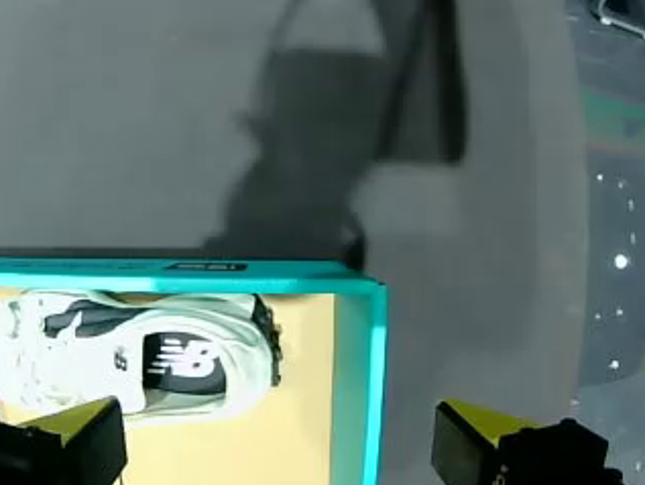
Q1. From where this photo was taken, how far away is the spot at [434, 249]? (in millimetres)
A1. The spot at [434, 249] appears at a camera distance of 391 mm.

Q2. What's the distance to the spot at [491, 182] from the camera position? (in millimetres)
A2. The camera is separated from the spot at [491, 182] by 397 mm.

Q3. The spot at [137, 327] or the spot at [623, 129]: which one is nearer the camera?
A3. Between the spot at [137, 327] and the spot at [623, 129], the one more in the foreground is the spot at [137, 327].

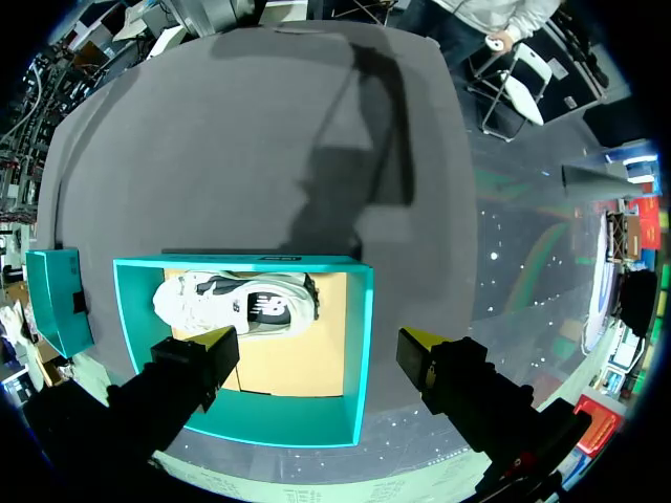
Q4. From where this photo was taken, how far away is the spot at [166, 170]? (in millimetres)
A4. The spot at [166, 170] appears at a camera distance of 347 mm.

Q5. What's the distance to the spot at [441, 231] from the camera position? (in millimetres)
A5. The camera is separated from the spot at [441, 231] by 389 mm.

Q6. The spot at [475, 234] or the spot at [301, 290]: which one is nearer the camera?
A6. Between the spot at [475, 234] and the spot at [301, 290], the one more in the foreground is the spot at [301, 290].

